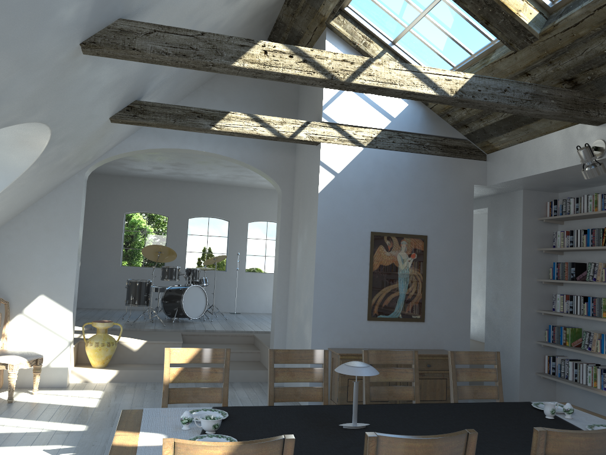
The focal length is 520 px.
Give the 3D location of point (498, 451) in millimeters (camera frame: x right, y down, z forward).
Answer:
(985, 1128, 2642)

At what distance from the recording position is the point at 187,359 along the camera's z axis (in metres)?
3.75

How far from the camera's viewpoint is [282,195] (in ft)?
24.0

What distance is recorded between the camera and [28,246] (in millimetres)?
6464

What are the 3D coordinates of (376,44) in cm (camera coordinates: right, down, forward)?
(88, -220, 629)

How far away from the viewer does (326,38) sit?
6251 millimetres

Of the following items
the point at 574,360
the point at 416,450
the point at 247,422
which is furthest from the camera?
the point at 574,360

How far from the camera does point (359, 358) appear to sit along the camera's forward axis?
227 inches

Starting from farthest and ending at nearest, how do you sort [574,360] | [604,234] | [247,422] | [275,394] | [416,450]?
[574,360] > [604,234] > [275,394] > [247,422] > [416,450]

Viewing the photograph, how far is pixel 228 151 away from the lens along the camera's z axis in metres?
7.16

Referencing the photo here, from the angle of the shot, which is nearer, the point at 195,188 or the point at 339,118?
the point at 339,118

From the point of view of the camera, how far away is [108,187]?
11.6 metres

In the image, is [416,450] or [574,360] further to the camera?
[574,360]

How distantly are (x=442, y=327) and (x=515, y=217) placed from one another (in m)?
1.81

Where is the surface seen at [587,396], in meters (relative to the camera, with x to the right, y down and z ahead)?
(3.39, 2.01, 6.24)

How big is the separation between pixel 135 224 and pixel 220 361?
8708mm

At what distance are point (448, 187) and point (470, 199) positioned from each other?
1.07 feet

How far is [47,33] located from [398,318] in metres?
4.65

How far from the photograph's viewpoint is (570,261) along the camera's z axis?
6665mm

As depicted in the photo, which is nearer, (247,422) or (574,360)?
(247,422)

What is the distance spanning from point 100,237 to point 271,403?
8.88m

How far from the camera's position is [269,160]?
729 centimetres

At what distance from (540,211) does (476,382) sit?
2.59 metres
